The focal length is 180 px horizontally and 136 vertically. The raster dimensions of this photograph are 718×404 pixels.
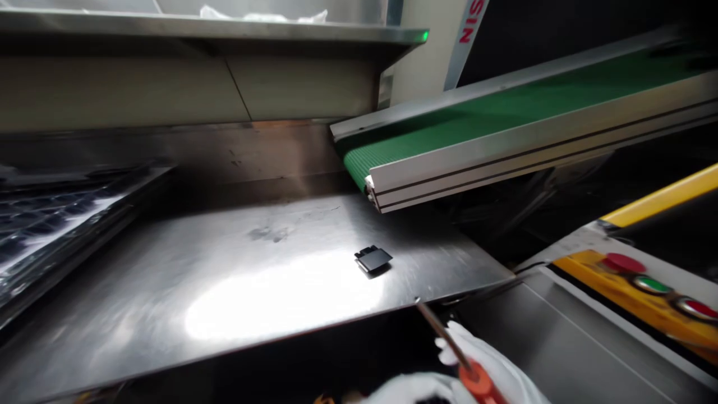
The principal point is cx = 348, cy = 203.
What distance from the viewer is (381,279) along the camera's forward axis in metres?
0.291

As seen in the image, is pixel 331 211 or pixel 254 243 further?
pixel 331 211

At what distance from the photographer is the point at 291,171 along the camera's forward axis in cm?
61.6

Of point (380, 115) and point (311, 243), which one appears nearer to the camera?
point (311, 243)

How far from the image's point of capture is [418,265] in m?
0.312

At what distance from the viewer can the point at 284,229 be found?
40.0 centimetres

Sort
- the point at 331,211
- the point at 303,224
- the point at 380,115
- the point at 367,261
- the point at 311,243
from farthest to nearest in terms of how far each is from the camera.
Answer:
the point at 380,115 → the point at 331,211 → the point at 303,224 → the point at 311,243 → the point at 367,261

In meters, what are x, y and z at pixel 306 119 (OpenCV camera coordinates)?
(-0.127, -0.336, 0.538)

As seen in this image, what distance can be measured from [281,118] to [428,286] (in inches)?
25.56

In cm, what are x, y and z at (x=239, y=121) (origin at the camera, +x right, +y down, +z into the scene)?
(-31.1, -31.0, 51.1)

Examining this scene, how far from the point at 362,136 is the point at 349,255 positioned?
15.74 inches

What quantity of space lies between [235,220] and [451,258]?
0.484 m

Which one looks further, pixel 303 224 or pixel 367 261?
pixel 303 224

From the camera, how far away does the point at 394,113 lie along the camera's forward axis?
0.505m

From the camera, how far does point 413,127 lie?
16.89 inches

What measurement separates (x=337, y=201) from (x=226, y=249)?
0.952ft

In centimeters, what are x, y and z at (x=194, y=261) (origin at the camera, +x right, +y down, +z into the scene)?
(-28.8, 14.5, 33.3)

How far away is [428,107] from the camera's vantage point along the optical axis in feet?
1.604

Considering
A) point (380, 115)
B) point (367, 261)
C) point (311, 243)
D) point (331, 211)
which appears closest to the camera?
point (367, 261)

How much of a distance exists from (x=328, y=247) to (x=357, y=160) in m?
0.242

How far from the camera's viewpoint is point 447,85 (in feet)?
1.862

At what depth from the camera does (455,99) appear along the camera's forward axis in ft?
1.621

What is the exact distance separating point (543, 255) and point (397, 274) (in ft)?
1.247
